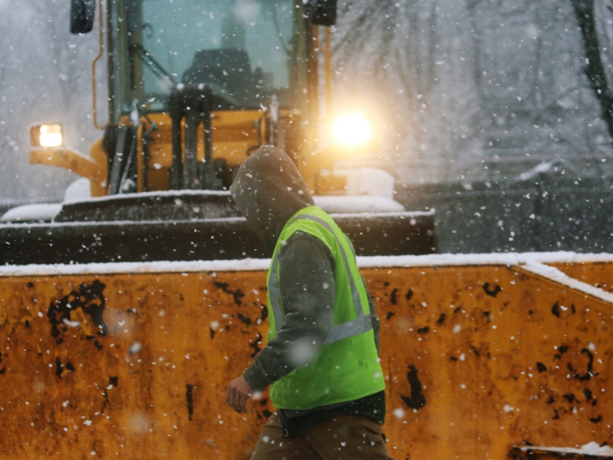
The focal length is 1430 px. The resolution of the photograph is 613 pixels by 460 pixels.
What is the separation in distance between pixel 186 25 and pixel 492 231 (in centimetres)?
1195

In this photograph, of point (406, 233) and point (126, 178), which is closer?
point (406, 233)

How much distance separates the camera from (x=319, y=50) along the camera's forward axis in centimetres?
1161

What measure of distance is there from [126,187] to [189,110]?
4.21ft

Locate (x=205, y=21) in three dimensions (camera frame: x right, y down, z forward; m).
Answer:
(-0.78, -1.60, 11.04)

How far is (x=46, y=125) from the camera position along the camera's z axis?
11630 millimetres

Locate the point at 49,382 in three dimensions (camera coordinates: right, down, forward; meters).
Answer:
(-1.07, 0.64, 5.97)

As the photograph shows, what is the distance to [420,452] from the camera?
19.3ft

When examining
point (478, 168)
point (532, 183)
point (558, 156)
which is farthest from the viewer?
point (478, 168)

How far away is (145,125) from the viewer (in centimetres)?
1149

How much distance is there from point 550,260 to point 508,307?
349 millimetres

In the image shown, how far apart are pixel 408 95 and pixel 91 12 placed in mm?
24645

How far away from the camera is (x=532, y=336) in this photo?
594 centimetres

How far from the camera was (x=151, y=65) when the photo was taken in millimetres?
11388

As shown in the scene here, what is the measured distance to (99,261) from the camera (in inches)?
347

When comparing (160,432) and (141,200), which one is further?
(141,200)

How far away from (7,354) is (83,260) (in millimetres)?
2844

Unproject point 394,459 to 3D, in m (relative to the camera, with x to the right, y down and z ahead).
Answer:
(0.28, 0.72, 4.51)

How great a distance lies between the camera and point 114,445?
5.91m

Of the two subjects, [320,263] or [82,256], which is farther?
[82,256]

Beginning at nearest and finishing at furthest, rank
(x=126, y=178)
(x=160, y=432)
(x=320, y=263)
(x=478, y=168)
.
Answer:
(x=320, y=263)
(x=160, y=432)
(x=126, y=178)
(x=478, y=168)

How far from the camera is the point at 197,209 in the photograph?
900cm

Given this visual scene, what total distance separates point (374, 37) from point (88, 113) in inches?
2017
